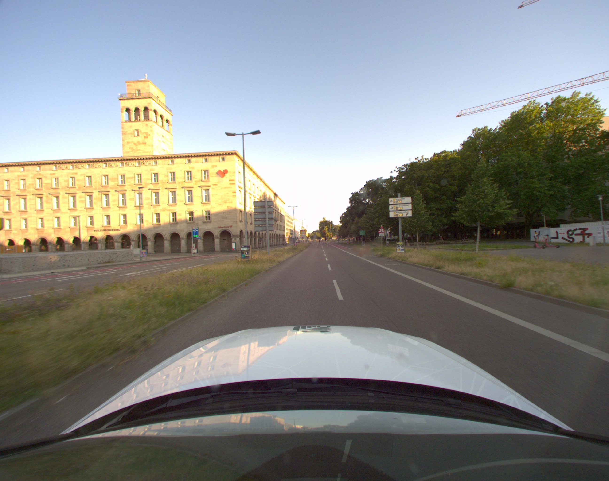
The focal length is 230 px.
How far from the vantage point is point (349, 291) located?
6.81 m

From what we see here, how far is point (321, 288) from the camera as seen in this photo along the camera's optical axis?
7396 mm

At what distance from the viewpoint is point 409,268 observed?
1220 centimetres

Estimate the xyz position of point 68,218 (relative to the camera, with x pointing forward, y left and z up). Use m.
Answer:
(47.59, 50.20, 4.36)

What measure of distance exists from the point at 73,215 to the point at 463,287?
2665 inches

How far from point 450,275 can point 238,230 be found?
4255cm

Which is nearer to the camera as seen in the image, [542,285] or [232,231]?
[542,285]

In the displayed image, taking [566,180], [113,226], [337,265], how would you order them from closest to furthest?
[337,265] < [566,180] < [113,226]

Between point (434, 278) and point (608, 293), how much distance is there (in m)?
4.31

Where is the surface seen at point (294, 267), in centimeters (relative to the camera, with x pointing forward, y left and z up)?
(1367, 86, -166)

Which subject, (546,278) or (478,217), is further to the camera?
(478,217)

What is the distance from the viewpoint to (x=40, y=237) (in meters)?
47.9

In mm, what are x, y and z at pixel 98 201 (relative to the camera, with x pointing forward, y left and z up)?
(47428, 43807, 7639)

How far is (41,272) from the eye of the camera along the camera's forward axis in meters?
17.5

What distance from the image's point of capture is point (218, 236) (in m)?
46.4

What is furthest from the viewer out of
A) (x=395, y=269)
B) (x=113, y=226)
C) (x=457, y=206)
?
(x=113, y=226)

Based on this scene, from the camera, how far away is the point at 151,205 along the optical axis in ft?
153

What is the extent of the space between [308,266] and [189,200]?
146 feet

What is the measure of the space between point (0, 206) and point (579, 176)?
111 meters

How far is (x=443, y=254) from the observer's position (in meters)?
14.4

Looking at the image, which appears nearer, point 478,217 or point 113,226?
point 478,217

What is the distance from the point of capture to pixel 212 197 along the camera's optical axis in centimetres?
4628

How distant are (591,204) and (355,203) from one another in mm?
47649
